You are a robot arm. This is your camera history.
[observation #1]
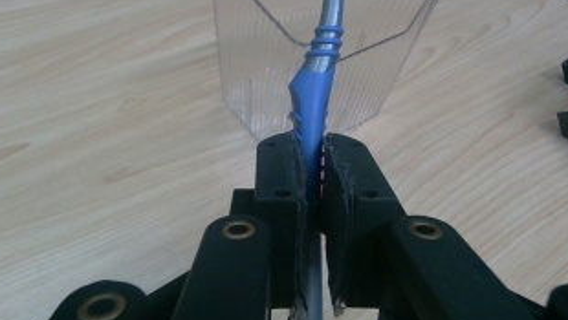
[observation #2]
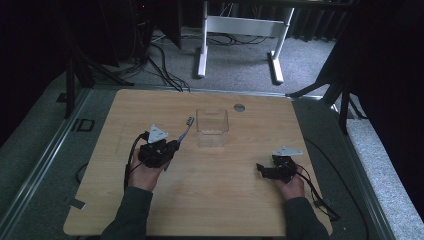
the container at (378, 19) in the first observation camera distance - 28.3 cm
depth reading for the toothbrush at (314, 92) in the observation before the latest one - 11.2 cm
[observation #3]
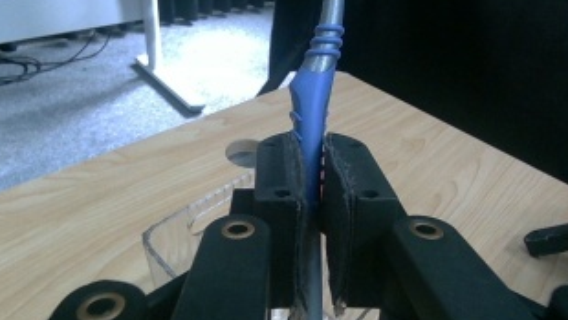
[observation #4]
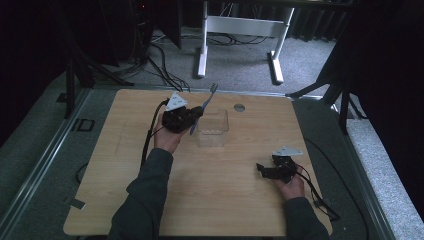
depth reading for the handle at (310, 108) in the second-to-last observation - 11.1 cm
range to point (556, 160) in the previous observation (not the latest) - 114.9 cm
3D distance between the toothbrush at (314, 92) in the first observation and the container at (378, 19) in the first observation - 19.8 cm
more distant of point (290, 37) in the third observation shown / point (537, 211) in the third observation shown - point (290, 37) in the third observation shown
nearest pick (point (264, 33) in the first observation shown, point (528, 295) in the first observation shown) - point (264, 33) in the first observation shown
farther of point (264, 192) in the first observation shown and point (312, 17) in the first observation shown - point (312, 17) in the first observation shown
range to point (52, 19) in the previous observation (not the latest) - 136.3 cm
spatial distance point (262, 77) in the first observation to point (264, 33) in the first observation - 3.1 cm
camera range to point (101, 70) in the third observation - 173.5 cm
